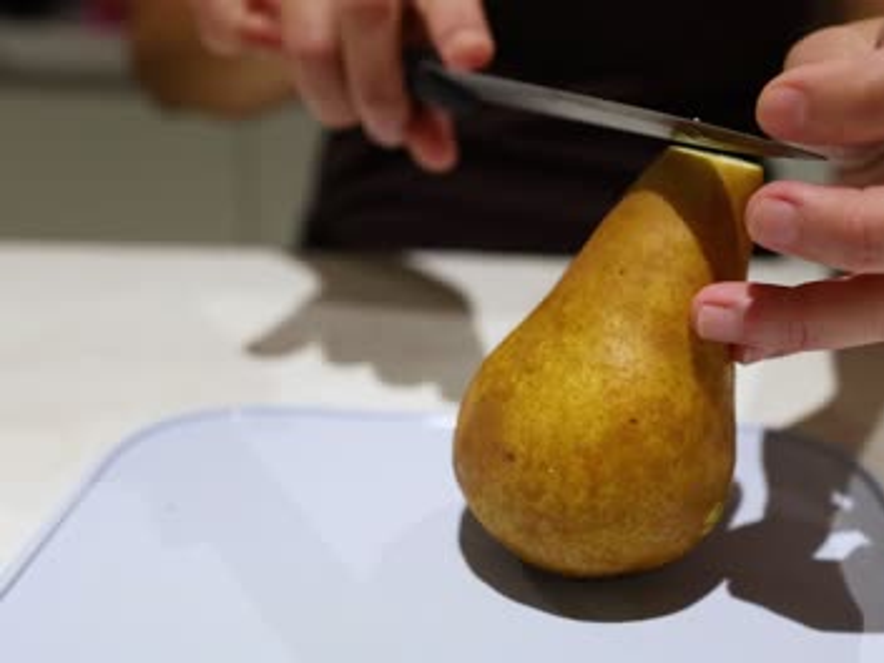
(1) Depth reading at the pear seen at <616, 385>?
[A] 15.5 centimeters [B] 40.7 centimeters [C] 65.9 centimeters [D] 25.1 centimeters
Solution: B
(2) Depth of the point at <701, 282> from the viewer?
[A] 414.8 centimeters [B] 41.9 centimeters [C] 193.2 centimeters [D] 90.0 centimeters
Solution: B
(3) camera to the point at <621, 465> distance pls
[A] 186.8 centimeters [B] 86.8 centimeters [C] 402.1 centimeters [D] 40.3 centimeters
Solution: D
